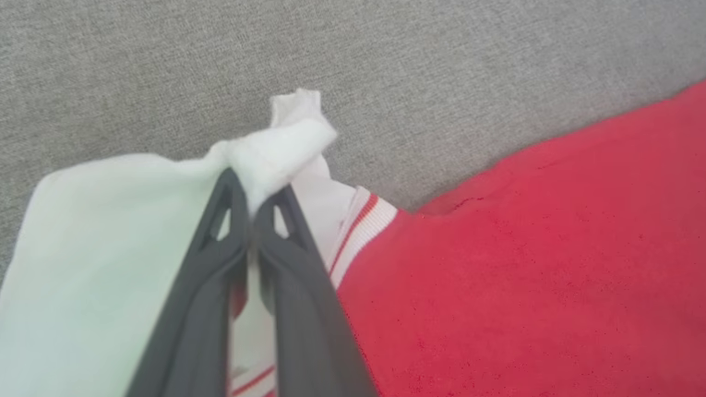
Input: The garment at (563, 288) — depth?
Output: approximately 0.232 metres
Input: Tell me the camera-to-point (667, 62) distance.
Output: approximately 0.289 metres
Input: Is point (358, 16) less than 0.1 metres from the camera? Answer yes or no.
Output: no
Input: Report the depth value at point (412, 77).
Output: approximately 0.217 metres
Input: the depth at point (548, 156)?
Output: approximately 0.239 metres
